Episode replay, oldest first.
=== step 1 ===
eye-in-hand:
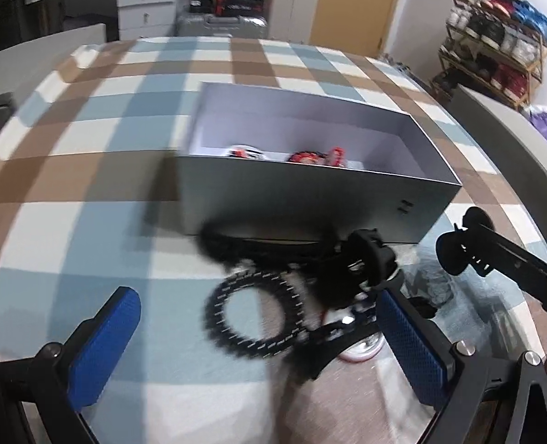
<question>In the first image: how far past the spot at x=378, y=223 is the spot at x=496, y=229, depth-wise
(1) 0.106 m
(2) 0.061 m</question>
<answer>2</answer>
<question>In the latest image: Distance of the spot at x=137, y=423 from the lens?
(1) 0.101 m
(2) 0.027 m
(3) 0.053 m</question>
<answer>1</answer>
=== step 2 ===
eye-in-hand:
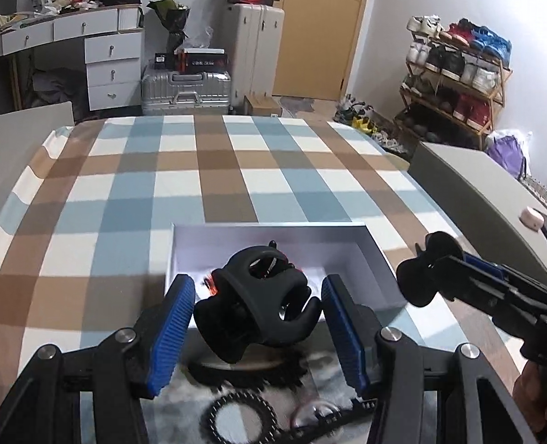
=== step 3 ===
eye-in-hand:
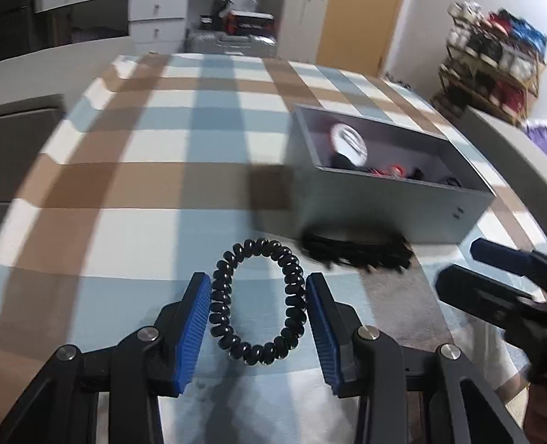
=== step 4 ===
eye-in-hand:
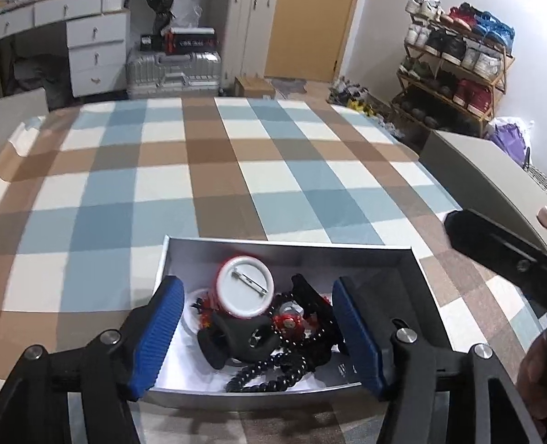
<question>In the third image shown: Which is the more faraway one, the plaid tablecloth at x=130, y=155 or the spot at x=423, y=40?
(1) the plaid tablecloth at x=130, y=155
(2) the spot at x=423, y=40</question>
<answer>2</answer>
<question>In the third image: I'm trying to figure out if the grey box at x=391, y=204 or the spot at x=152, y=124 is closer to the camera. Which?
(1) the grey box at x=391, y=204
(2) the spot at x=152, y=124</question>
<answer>1</answer>
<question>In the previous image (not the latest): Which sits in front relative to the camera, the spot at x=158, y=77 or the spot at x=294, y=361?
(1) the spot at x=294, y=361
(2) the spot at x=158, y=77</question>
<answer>1</answer>
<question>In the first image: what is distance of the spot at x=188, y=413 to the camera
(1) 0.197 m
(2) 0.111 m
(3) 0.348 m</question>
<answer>2</answer>
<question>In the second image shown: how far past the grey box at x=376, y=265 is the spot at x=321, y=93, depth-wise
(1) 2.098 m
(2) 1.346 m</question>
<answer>1</answer>
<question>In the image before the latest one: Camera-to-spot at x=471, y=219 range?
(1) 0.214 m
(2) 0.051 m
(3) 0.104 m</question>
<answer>1</answer>
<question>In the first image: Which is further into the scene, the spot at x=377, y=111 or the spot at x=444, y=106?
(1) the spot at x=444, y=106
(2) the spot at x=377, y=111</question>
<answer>1</answer>
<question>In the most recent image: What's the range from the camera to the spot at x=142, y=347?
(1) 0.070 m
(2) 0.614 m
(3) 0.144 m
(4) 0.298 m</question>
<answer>1</answer>
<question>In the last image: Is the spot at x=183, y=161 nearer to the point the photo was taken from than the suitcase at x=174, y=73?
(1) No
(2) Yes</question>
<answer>2</answer>
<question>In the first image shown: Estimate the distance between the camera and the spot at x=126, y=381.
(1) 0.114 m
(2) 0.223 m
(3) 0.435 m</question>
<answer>1</answer>
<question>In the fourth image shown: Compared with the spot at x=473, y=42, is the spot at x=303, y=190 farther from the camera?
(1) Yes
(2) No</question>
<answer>2</answer>
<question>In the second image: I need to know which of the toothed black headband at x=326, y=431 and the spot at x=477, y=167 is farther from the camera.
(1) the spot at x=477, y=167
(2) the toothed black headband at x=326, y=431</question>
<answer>1</answer>
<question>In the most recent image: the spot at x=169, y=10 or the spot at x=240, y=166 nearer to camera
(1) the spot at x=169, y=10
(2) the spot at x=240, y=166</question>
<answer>2</answer>
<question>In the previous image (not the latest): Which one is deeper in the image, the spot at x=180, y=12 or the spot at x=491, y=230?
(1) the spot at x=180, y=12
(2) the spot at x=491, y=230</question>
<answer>1</answer>
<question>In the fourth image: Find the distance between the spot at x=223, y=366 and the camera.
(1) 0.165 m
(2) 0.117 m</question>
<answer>1</answer>
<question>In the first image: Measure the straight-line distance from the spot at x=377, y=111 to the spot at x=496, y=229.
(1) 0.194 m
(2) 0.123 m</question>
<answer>1</answer>
